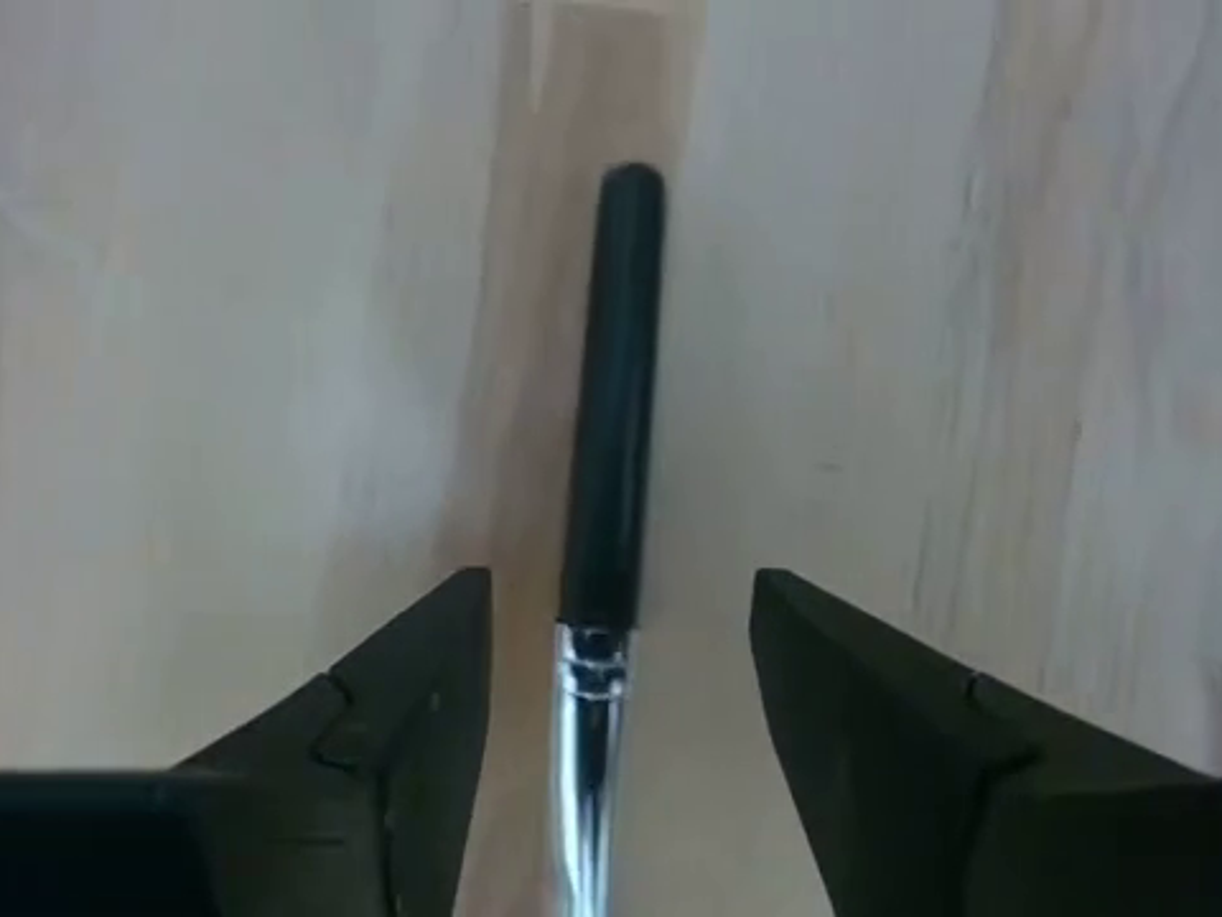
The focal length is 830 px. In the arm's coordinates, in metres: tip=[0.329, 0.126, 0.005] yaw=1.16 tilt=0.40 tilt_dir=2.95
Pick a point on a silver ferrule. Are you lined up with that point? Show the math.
Silver ferrule: at (589, 676)
Where the gripper would land: (629, 600)
Gap right in the picture ≈ -0.006 m
Gap up in the picture ≈ -0.011 m
Picture right, in the arm's axes = (cos(yaw), sin(yaw)) = (cos(1.16), sin(1.16)) = (0.399, 0.917)
Picture up, in the arm's axes = (-sin(yaw), cos(yaw)) = (-0.917, 0.399)
Move = gap right · picture right + gap up · picture up = -0.006 · (0.399, 0.917) + (-0.011) · (-0.917, 0.399) = (0.008, -0.010) m
New position = tip + move = (0.329, 0.126) + (0.008, -0.010) = (0.337, 0.116) m
Distance to move = √(0.008² + (-0.010)²) = 0.013 m
Lined up (within 0.02 m)? 0.013 < 0.02, so yes
